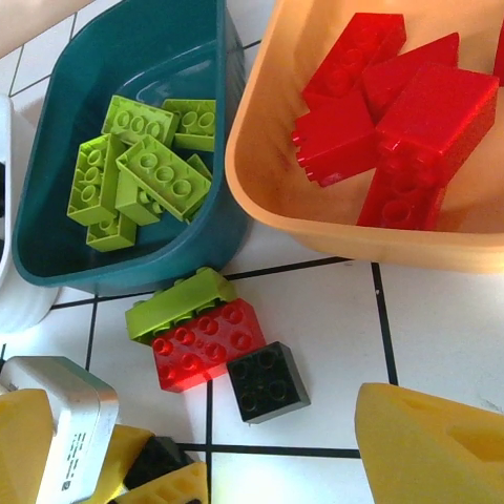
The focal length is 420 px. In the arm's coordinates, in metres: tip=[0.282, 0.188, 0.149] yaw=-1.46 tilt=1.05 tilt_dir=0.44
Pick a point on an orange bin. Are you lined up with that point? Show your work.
Orange bin: pixel (480, 235)
Going straight down, the gripper lands at: (345, 444)
Error right in the image ≈ 0.073 m
Error up in the image ≈ 0.060 m
Image right, in the arm's axes = (cos(yaw), sin(yaw)) = (cos(-1.46), sin(-1.46)) = (0.111, -0.994)
Image up, in the arm's axes = (-sin(yaw), cos(yaw)) = (0.994, 0.111)
Move = error right · image right + error up · image up = 0.073 · (0.111, -0.994) + 0.060 · (0.994, 0.111) = (0.068, -0.066) m
Goal = tip + move = (0.282, 0.188) + (0.068, -0.066) = (0.350, 0.122) m
Distance to move = √(0.068² + (-0.066)²) = 0.095 m
Lined up (within 0.02 m)? 0.095 ≥ 0.02, so no
